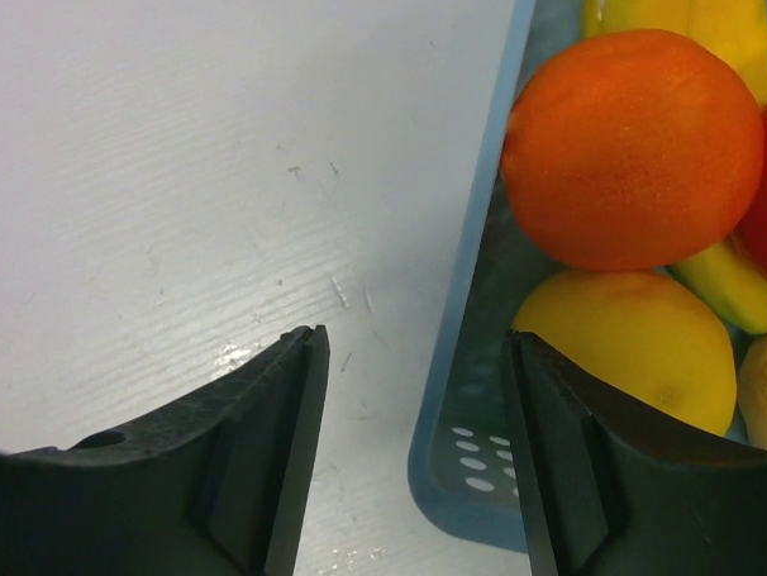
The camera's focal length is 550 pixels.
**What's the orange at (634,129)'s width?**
68 mm

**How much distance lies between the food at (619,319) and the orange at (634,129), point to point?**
58 mm

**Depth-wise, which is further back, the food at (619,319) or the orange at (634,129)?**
the food

